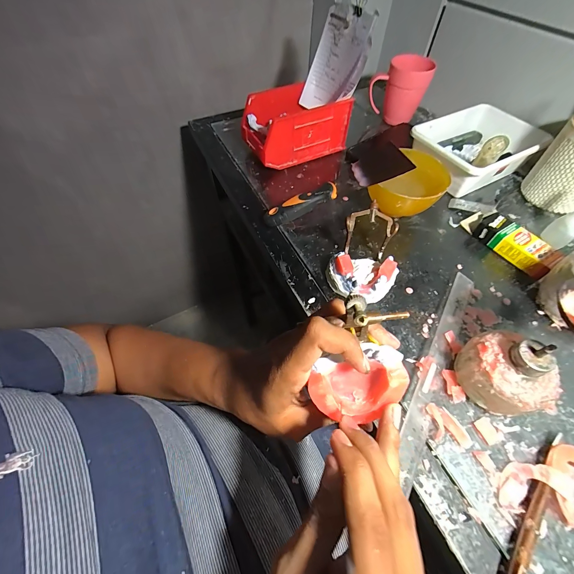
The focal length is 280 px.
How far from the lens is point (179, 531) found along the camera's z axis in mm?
188

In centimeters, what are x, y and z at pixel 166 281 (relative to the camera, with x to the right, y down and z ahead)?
(-36.7, -1.5, 84.2)

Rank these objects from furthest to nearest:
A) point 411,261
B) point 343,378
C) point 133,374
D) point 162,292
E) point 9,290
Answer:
point 162,292 > point 9,290 > point 411,261 > point 133,374 > point 343,378

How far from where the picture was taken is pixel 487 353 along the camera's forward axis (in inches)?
10.13

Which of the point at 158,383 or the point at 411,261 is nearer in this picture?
the point at 158,383

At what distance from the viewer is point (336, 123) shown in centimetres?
46.9

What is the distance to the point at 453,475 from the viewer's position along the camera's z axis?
248 mm

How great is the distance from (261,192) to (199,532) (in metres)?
0.418

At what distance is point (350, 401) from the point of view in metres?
0.210

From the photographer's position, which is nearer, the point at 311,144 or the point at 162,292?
the point at 311,144

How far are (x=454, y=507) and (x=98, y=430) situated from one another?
295mm

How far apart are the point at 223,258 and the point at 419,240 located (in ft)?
1.975

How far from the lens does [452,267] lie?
1.215 feet

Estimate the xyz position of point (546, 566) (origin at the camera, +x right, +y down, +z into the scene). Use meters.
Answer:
(0.201, 0.216, 0.214)

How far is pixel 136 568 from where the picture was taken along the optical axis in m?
0.160

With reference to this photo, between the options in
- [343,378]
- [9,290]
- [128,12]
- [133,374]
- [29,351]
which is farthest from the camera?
[9,290]

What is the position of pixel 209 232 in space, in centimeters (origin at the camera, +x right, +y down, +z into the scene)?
(-22.3, -15.8, 79.7)

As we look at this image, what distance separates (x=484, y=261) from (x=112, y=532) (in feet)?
1.541

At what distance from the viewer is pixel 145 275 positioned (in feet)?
2.643

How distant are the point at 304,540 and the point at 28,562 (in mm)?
140

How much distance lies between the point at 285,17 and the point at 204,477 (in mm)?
811

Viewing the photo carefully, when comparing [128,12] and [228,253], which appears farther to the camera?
[228,253]

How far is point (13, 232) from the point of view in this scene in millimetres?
608
